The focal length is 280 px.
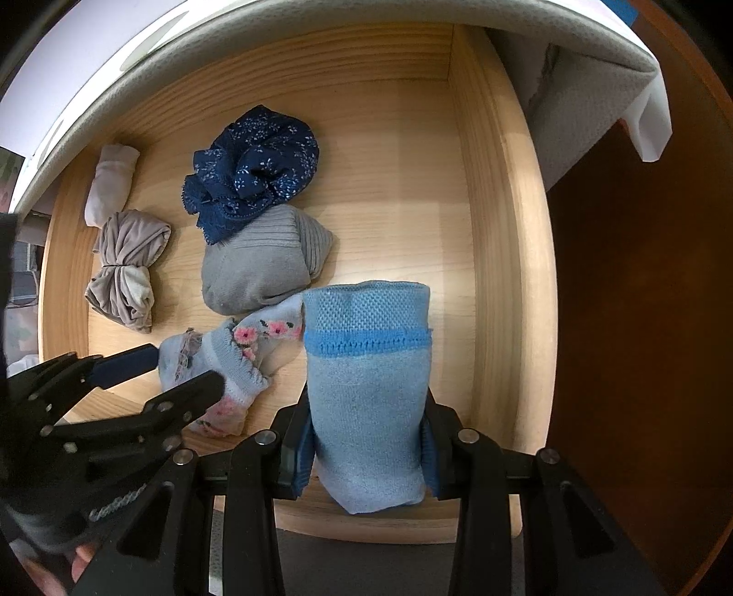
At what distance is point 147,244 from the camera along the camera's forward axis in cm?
19.4

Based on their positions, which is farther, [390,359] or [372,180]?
[372,180]

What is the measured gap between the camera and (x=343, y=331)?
82 millimetres

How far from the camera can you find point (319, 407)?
0.087 metres

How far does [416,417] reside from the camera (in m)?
0.088

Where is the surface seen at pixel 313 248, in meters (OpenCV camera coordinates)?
(-0.030, -0.037, 0.164)

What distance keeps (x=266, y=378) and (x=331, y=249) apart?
93 mm

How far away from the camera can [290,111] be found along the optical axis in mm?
191

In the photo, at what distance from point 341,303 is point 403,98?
0.199 m

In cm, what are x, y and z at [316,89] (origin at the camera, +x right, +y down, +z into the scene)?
(-4.2, -19.4, 19.0)

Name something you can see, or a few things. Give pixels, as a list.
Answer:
- bright blue band (368, 342)

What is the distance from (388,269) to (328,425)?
0.113 meters

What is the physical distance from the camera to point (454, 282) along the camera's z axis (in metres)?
0.171

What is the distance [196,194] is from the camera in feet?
0.483

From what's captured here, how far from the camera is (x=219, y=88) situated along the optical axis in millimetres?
166

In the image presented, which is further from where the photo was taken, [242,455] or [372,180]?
[372,180]

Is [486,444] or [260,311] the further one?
[260,311]

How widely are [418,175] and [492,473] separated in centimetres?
17.8
